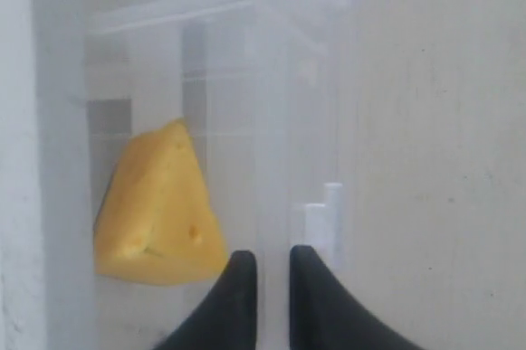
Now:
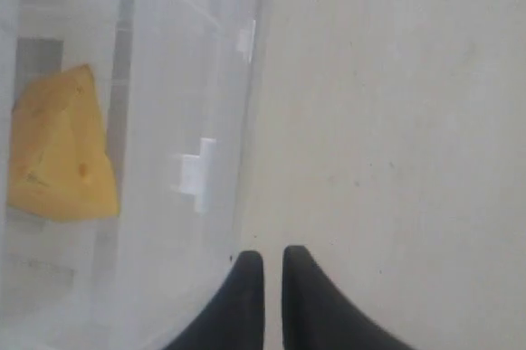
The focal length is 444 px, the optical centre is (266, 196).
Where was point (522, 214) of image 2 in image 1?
out of view
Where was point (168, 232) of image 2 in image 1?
hidden
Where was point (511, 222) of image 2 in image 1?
out of view
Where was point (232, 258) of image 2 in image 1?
hidden
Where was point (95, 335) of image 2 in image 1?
out of view
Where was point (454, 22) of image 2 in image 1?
out of view
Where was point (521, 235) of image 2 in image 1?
out of view
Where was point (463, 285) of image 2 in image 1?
out of view
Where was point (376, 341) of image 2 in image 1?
on the gripper
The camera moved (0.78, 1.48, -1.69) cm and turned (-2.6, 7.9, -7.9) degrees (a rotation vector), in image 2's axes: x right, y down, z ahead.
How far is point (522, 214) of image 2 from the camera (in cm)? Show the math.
In image 1: out of view, so can't triangulate
Depth by eye ≈ 29.5 cm
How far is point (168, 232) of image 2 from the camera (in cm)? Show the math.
In image 1: hidden, so can't triangulate
Depth by eye ≈ 29.6 cm
